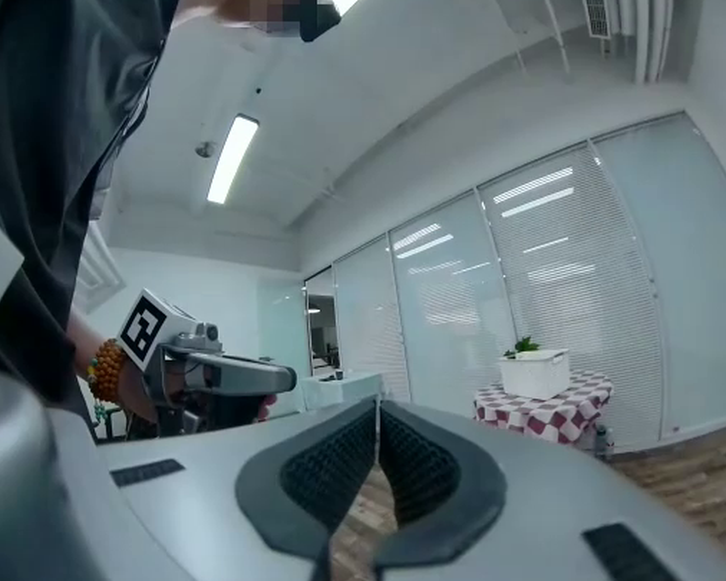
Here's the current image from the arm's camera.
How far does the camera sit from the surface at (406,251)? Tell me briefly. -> The surface at (406,251) sits about 2.31 meters away.
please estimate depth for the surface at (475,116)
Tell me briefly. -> The camera is 1.76 meters from the surface at (475,116).
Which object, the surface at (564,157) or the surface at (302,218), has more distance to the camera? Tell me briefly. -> I think the surface at (302,218).
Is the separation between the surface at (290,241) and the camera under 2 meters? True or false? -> False.
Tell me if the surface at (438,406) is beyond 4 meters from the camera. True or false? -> False.
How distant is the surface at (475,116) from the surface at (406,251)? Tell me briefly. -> Around 1.66 meters.
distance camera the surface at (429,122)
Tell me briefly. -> It's 2.18 meters away.
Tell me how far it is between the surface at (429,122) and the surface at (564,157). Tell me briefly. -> Just about 1.59 meters.
